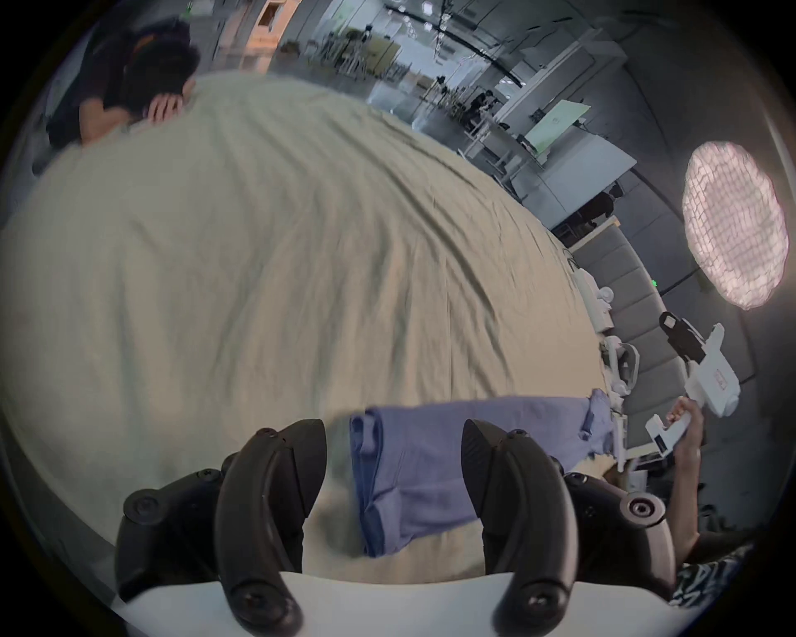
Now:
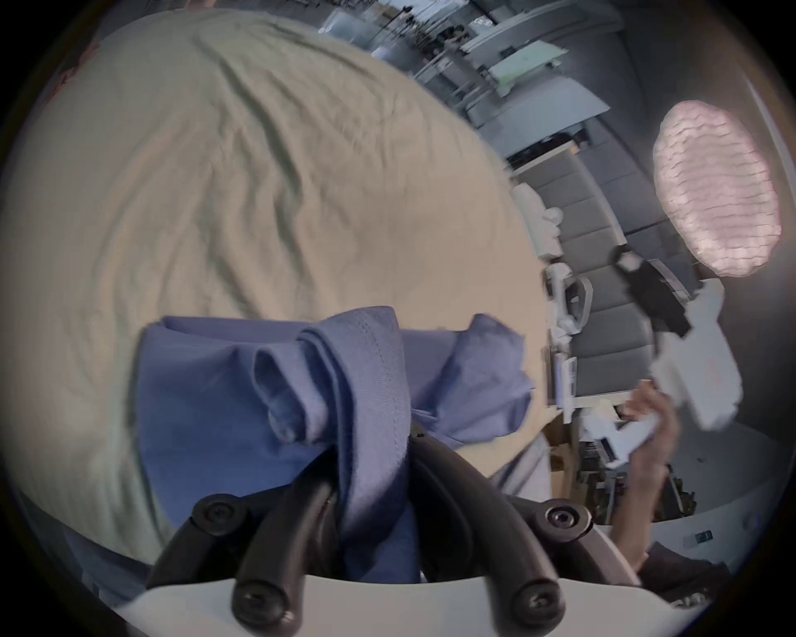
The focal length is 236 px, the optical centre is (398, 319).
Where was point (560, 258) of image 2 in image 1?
[612, 330]
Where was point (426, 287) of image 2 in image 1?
[550, 375]
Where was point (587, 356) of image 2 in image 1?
[636, 412]
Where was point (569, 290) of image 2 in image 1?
[621, 358]
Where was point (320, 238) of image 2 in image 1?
[511, 352]
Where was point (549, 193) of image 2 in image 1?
[599, 270]
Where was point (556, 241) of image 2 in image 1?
[608, 315]
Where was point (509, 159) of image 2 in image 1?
[556, 233]
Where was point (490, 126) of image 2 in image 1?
[533, 196]
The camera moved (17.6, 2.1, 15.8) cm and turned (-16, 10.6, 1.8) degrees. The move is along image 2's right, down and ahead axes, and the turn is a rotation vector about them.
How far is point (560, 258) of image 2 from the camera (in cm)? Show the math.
Same point in image 1: (612, 330)
Lens distortion: too large to triangulate
Depth by eye ≈ 81.8 cm
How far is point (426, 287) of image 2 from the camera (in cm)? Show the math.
Same point in image 1: (550, 375)
Lens distortion: too large to triangulate
Depth by eye ≈ 27.5 cm
